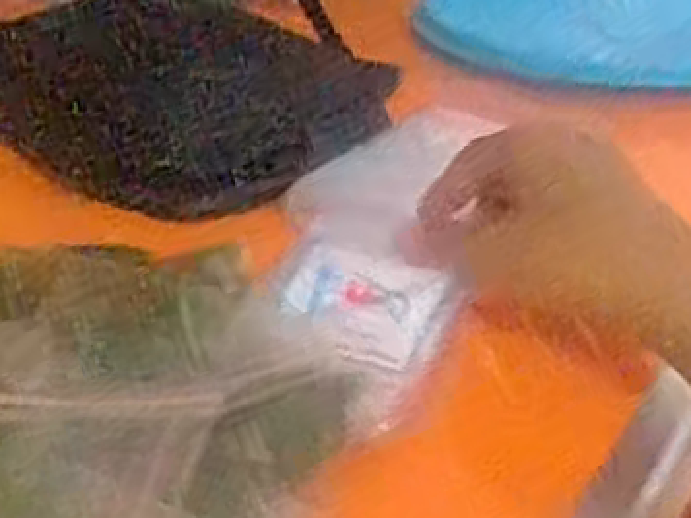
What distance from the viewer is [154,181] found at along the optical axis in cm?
55.1

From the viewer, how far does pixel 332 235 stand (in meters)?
0.47

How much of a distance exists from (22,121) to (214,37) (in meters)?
0.11

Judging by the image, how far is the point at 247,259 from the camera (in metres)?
0.45

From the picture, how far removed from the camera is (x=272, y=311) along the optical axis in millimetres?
402

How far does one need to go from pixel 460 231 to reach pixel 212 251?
0.297 ft

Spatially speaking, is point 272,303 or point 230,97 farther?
point 230,97

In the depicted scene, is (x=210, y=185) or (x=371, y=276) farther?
(x=210, y=185)

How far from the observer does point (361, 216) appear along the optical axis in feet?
1.57

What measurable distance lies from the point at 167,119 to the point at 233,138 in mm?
37

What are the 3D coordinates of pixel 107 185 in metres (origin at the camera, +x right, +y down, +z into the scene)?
(-0.107, -0.033, 0.556)

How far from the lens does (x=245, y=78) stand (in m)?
0.60

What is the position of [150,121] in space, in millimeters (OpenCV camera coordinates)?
(-91, -64, 579)

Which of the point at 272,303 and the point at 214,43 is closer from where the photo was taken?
the point at 272,303

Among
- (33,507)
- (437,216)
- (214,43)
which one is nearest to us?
(33,507)

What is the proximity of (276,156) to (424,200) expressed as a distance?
10.2cm

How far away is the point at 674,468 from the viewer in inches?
14.41

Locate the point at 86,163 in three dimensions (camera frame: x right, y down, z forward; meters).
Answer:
(-0.118, -0.043, 0.565)

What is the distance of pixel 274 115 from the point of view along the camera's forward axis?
22.46 inches

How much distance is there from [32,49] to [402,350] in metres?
0.32

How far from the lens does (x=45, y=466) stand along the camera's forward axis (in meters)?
0.33

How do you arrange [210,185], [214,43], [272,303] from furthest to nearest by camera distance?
[214,43] → [210,185] → [272,303]

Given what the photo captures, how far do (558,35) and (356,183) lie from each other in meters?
0.19
